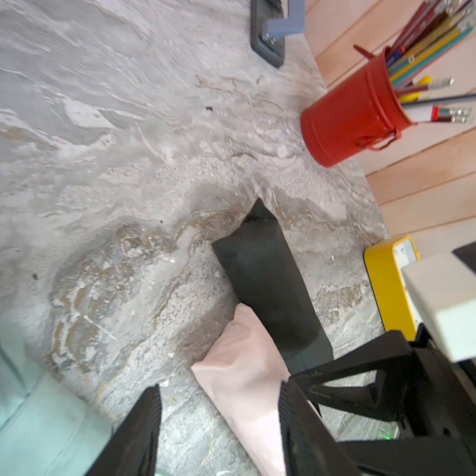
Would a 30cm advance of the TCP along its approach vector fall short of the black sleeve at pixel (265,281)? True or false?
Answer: False
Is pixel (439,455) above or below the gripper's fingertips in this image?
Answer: Below
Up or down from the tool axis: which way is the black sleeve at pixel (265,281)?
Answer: down
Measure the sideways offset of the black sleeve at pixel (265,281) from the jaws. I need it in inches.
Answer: 1.6 right
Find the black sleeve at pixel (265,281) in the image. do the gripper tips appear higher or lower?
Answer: Lower
